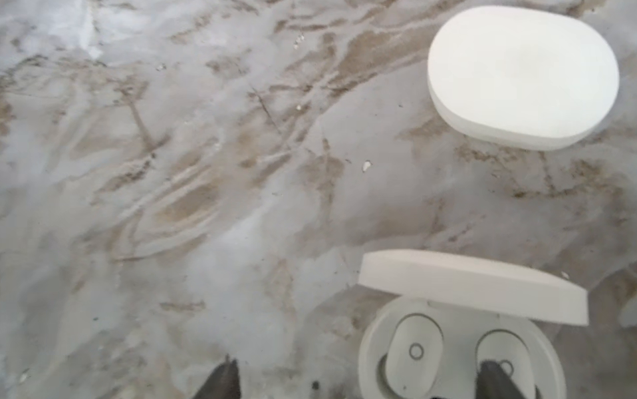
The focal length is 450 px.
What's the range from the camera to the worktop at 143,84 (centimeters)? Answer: About 20.2 centimeters.
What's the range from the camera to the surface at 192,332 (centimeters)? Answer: About 18.1 centimeters.
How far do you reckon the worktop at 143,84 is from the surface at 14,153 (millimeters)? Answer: About 67 millimeters.
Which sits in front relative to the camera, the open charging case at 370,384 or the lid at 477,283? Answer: The lid.
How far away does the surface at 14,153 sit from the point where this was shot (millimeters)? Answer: About 216 millimeters.
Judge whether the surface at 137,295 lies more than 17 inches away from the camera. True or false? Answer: False.
